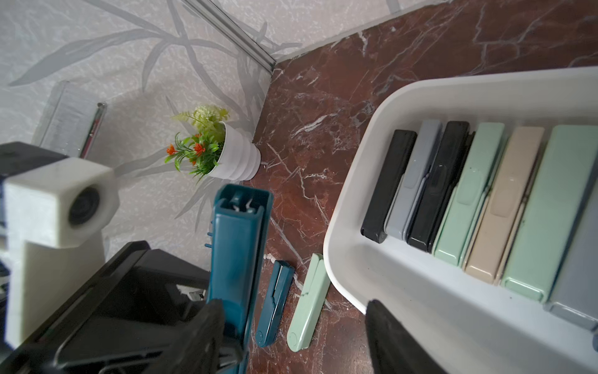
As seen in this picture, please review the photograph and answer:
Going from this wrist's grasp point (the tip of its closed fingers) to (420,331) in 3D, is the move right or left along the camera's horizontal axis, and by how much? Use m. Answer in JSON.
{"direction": "right", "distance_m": 0.138}

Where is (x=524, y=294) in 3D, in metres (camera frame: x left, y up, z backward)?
(-0.198, -0.084, -0.178)

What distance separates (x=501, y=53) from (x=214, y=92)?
0.59 m

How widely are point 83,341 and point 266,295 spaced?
1.040ft

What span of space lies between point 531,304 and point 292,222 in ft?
1.06

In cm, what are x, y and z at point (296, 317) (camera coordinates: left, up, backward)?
(-0.8, -19.2, -33.6)

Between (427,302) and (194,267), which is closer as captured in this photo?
(194,267)

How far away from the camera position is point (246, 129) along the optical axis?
67.7 cm

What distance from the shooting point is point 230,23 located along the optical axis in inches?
22.08

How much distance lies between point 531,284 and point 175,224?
680mm

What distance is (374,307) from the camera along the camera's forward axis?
0.09 metres

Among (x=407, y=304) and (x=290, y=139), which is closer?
(x=407, y=304)

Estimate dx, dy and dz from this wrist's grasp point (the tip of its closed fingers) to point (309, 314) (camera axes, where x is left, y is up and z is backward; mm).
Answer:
(-26, -129, -227)

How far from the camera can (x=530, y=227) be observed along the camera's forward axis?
181mm

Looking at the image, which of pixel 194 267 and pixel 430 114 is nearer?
pixel 194 267

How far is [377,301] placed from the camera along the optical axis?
3.51 inches

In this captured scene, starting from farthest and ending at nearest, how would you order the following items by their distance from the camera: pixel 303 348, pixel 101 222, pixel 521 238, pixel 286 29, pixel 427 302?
1. pixel 286 29
2. pixel 303 348
3. pixel 427 302
4. pixel 521 238
5. pixel 101 222

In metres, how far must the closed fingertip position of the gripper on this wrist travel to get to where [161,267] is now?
0.10

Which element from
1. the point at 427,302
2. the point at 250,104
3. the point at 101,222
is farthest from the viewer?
the point at 250,104

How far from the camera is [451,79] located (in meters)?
0.22

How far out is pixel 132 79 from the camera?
48.0 cm

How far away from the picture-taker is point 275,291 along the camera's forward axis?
384 millimetres

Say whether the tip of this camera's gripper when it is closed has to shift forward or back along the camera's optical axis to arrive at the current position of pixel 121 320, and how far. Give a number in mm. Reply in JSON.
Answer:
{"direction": "forward", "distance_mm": 18}

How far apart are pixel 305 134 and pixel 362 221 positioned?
0.779 ft

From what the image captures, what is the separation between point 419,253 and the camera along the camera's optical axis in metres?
0.26

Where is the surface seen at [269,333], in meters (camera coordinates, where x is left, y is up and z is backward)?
(0.040, -0.240, -0.373)

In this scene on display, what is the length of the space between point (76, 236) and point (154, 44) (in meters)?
0.56
